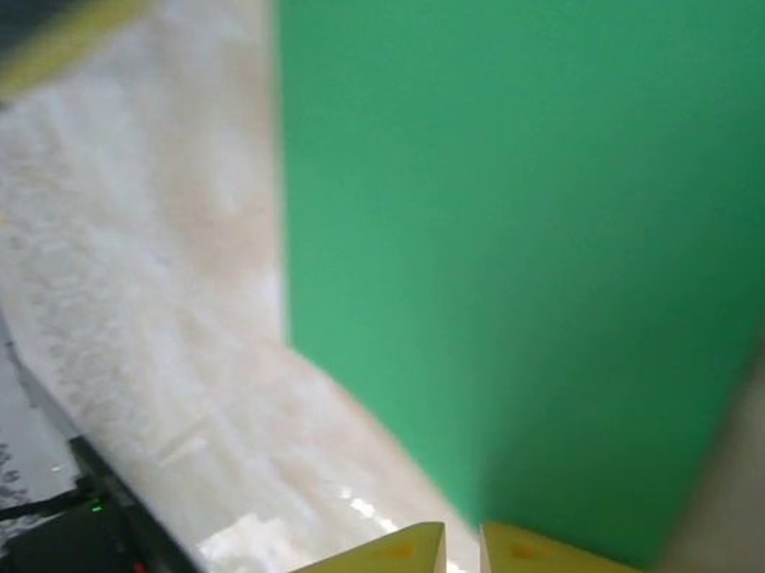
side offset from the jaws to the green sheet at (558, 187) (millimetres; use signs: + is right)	+12
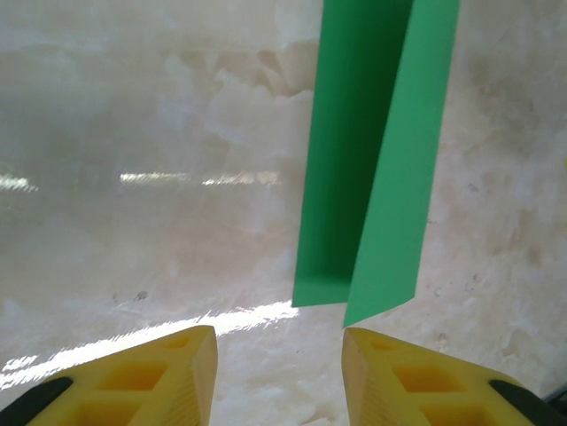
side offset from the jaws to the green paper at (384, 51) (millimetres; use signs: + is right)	+59
